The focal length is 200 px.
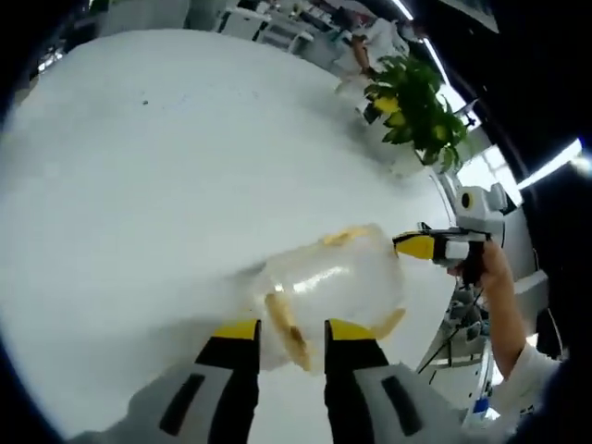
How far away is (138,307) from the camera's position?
0.12 meters

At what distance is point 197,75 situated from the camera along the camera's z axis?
0.873ft

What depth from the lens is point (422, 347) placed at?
0.31 m

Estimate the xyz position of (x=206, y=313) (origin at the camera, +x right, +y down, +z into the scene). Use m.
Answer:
(-0.081, 0.078, 0.158)

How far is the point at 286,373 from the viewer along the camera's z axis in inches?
6.68

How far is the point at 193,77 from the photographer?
25.9cm

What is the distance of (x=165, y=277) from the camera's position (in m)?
0.15

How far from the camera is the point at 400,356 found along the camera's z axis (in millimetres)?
265

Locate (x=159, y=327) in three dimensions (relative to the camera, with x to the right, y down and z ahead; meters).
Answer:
(-0.120, 0.088, 0.128)

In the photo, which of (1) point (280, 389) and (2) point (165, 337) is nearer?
(2) point (165, 337)

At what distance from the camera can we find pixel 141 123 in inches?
7.00

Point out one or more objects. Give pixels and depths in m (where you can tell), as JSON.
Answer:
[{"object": "potted green plant", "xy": [416, 106], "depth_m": 0.322}, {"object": "clear plastic container", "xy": [338, 282]}, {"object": "white table", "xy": [139, 185], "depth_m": 0.160}]

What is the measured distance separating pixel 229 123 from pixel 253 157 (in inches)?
3.04

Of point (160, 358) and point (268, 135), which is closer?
point (160, 358)

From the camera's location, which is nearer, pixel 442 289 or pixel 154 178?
pixel 154 178

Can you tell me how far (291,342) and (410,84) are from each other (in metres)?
0.53

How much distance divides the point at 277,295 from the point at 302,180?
0.21 metres

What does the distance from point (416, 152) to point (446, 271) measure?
1.500ft
